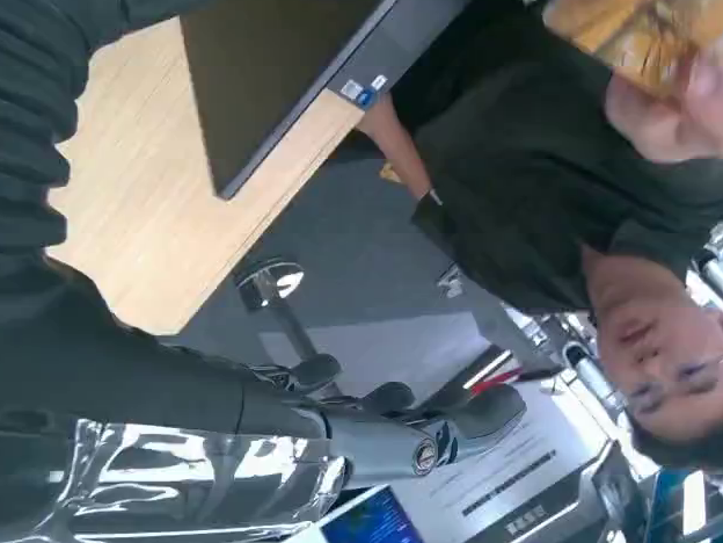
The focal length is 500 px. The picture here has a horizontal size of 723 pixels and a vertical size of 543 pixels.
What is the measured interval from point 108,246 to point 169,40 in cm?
24.0

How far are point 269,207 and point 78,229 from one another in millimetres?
213

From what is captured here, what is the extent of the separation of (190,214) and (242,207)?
0.065 metres

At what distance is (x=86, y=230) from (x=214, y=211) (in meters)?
0.133

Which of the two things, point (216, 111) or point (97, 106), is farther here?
point (97, 106)

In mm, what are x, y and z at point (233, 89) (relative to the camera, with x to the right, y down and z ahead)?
(-56, -80, 226)

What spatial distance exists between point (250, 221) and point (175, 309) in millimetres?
175

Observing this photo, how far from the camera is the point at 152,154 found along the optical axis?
1.588 ft

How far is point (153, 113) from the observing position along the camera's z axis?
1.476ft

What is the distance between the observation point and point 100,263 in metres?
0.563

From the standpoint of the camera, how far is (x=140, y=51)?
403mm

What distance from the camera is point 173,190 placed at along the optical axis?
53.4 centimetres

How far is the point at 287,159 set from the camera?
59.6 centimetres

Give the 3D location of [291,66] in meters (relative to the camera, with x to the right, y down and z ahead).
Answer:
(-0.027, -0.080, 0.198)

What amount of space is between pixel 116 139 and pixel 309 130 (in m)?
0.204

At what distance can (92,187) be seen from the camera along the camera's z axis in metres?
0.477

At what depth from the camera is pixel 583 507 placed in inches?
234.41

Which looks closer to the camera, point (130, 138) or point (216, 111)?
point (216, 111)

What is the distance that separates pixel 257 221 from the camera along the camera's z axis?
652mm

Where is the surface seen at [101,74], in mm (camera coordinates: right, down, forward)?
(-199, -151, 401)
